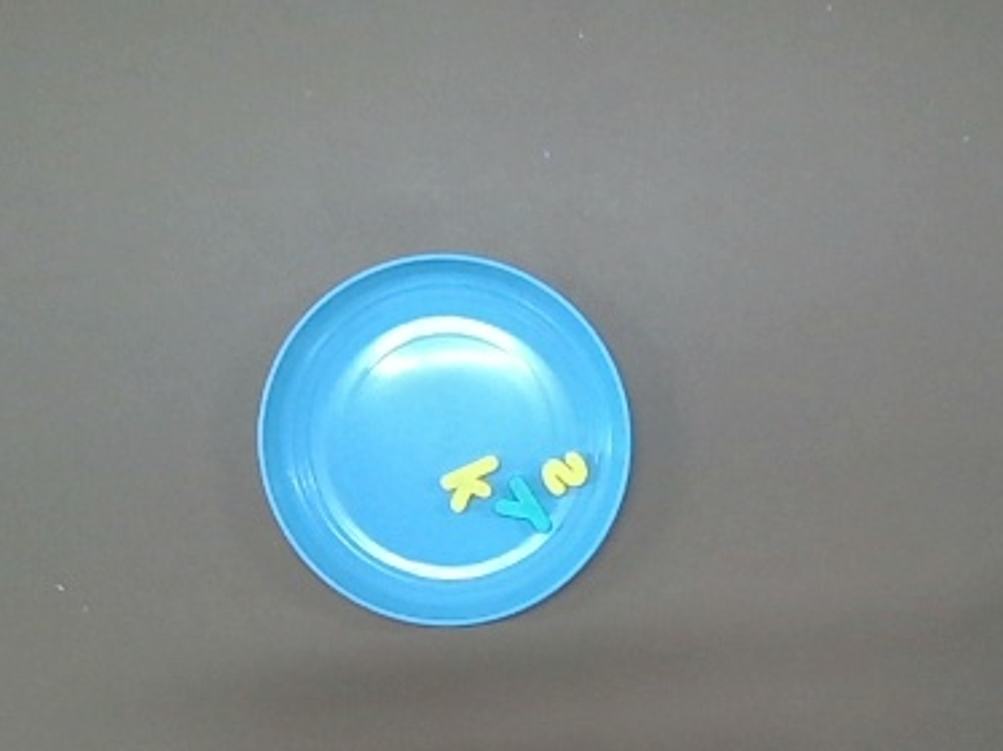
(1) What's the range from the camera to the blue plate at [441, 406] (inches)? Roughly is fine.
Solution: 22 in
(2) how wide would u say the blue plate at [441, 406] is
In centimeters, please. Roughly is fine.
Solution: 20 cm
